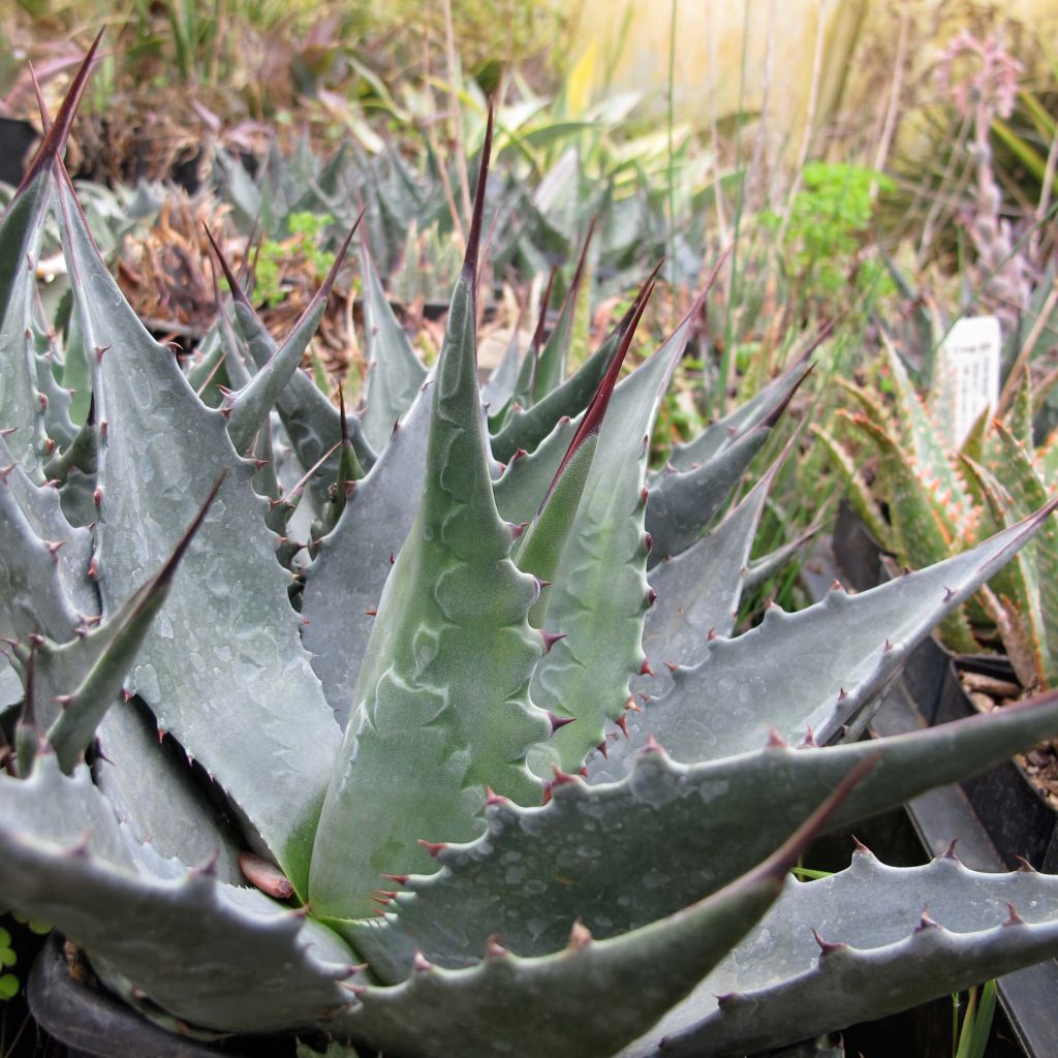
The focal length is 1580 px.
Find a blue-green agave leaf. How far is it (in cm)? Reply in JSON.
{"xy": [437, 656], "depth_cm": 43.6}
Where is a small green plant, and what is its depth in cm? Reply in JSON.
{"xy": [830, 226], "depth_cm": 106.9}
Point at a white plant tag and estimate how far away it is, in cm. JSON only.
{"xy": [968, 373], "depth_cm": 86.6}
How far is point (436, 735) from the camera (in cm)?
44.2
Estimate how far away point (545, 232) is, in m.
1.227
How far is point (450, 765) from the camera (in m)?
0.444
